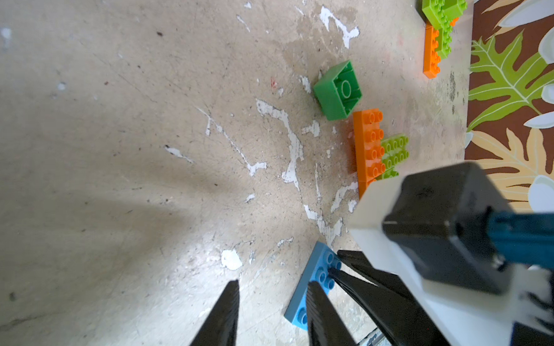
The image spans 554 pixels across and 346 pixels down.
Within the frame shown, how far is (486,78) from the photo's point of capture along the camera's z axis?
0.580 metres

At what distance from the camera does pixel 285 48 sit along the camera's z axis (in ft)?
0.522

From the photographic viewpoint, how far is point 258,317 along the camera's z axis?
0.154 metres

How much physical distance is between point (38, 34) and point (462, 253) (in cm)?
16.4

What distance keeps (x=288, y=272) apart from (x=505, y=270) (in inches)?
5.15

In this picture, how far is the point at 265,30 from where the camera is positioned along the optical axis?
147mm

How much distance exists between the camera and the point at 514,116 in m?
0.537

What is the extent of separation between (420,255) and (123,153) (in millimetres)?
130

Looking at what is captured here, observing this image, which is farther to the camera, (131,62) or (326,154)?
(326,154)

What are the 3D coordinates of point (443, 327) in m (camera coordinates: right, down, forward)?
(0.068, 0.059, 0.087)

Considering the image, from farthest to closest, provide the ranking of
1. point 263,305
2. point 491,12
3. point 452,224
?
1. point 491,12
2. point 263,305
3. point 452,224

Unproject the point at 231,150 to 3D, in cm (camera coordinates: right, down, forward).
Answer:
(-2.9, -1.3, 13.5)

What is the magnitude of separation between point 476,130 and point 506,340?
69.9 cm

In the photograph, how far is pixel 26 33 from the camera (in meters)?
0.079

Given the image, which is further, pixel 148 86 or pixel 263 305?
pixel 263 305

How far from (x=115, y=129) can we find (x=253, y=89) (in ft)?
0.269

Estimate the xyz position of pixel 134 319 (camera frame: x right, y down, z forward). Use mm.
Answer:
(-71, 69, 105)

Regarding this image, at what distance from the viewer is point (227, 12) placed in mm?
129

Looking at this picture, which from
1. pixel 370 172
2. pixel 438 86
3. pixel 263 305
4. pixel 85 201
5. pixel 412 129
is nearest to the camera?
pixel 85 201

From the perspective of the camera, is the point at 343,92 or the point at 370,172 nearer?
the point at 343,92

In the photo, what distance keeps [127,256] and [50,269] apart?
26 mm

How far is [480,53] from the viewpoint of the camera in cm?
59.1

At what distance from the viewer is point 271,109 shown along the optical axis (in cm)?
15.3
